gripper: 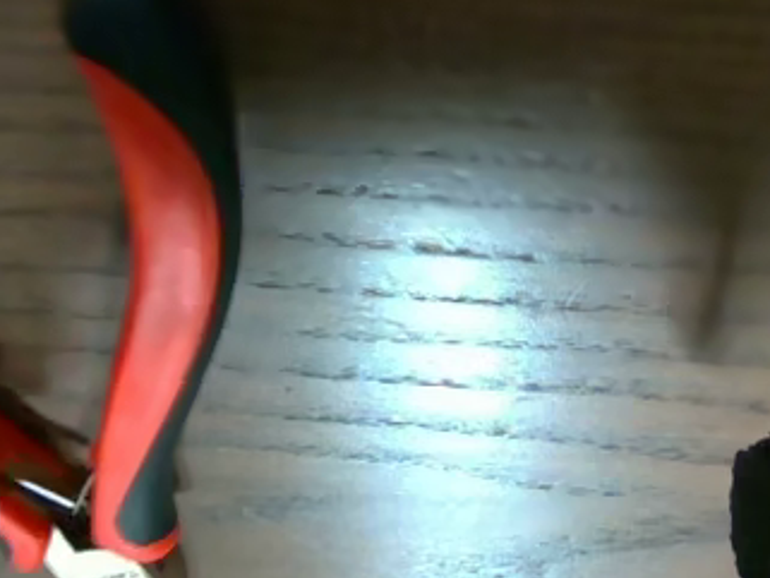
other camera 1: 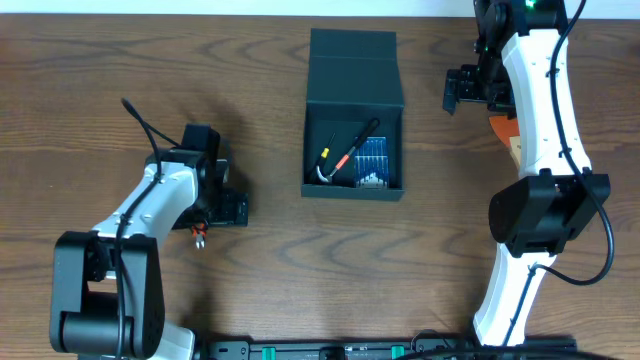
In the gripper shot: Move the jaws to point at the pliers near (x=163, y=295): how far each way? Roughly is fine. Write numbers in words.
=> Left by twenty-two millimetres / up by twenty-four millimetres
